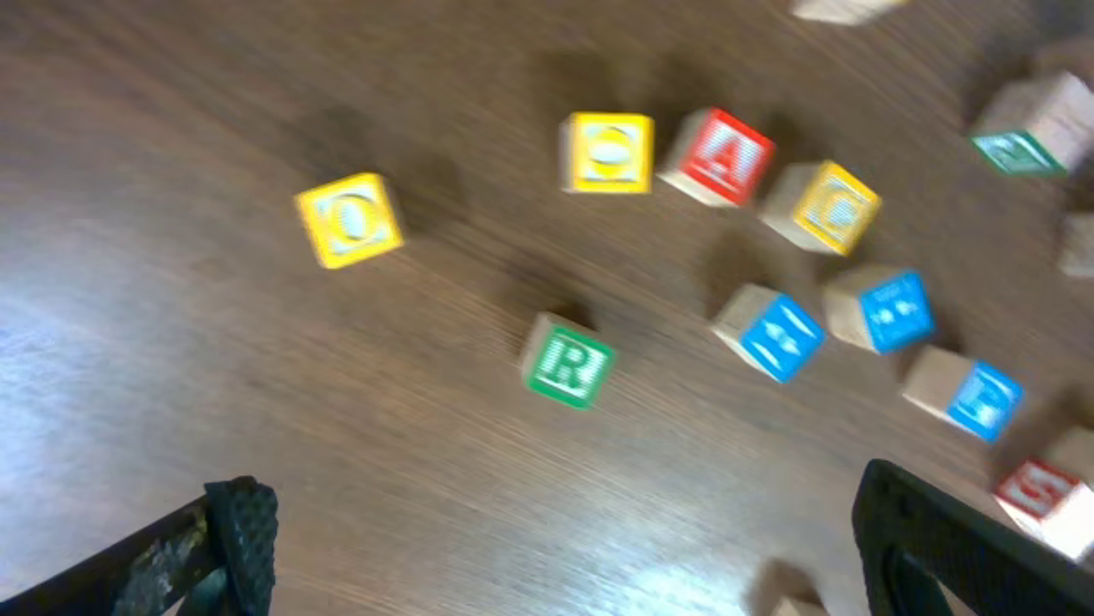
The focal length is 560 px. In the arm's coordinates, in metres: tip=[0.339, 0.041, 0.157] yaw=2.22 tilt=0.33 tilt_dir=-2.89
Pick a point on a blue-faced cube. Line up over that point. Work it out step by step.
Blue-faced cube: at (954, 385)
Where the gripper would land: (498, 326)
Error right in the image ≈ 0.221 m
Error up in the image ≈ -0.027 m
Image right, in the arm's axes = (cos(yaw), sin(yaw)) = (cos(2.22), sin(2.22)) = (-0.605, 0.797)
Image up, in the arm's axes = (-sin(yaw), cos(yaw)) = (-0.797, -0.605)
Move = error right × image right + error up × image up = 0.221 × (-0.605, 0.797) + (-0.027) × (-0.797, -0.605) = (-0.112, 0.192) m
Goal = tip + move = (0.339, 0.041) + (-0.112, 0.192) = (0.227, 0.233) m
Distance to move = √((-0.112)² + 0.192²) = 0.222 m
Lined up before the move (within 0.02 m)? 0.222 ≥ 0.02, so no
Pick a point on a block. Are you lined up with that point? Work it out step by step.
Block: at (720, 154)
Where the gripper would land: (498, 326)
Error right in the image ≈ 0.090 m
Error up in the image ≈ 0.077 m
Image right, in the arm's axes = (cos(yaw), sin(yaw)) = (cos(2.22), sin(2.22)) = (-0.605, 0.797)
Image up, in the arm's axes = (-sin(yaw), cos(yaw)) = (-0.797, -0.605)
Move = error right × image right + error up × image up = 0.090 × (-0.605, 0.797) + 0.077 × (-0.797, -0.605) = (-0.116, 0.025) m
Goal = tip + move = (0.339, 0.041) + (-0.116, 0.025) = (0.223, 0.066) m
Distance to move = √((-0.116)² + 0.025²) = 0.119 m
Lined up (within 0.02 m)? 0.119 ≥ 0.02, so no
